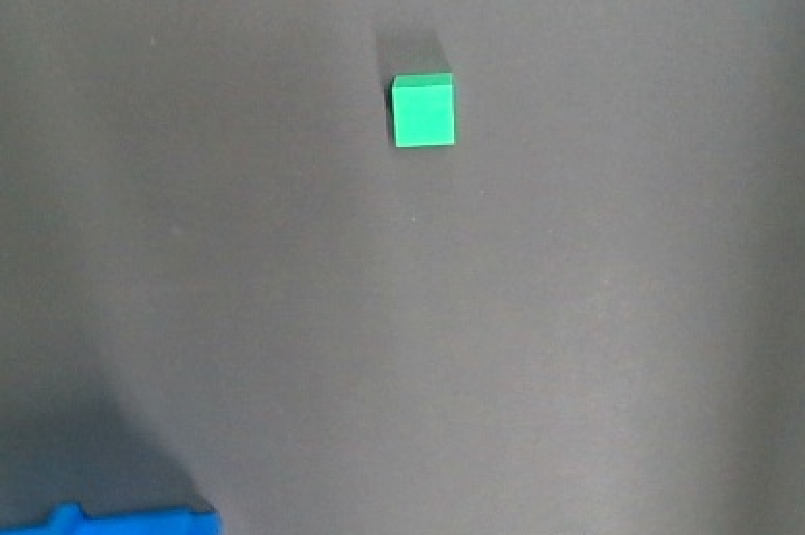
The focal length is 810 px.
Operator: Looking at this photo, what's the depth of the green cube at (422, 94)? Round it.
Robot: Around 0.46 metres.
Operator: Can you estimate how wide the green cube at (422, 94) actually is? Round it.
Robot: Around 0.04 metres.
